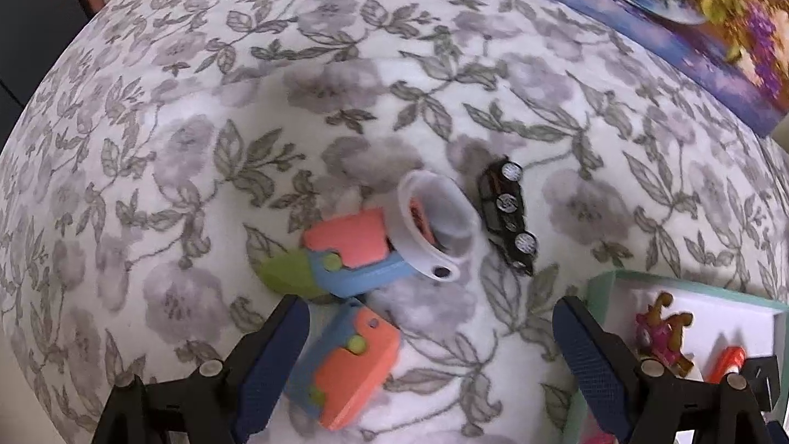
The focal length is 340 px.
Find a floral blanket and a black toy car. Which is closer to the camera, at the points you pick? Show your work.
Floral blanket: at (264, 84), depth: about 23.0 cm
Black toy car: at (501, 198), depth: about 19.4 cm
Compare the depths: 19.4 < 23.0
Closer to the camera: black toy car
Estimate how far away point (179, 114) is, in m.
0.22
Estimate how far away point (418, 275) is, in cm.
20.0
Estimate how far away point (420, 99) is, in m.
0.25
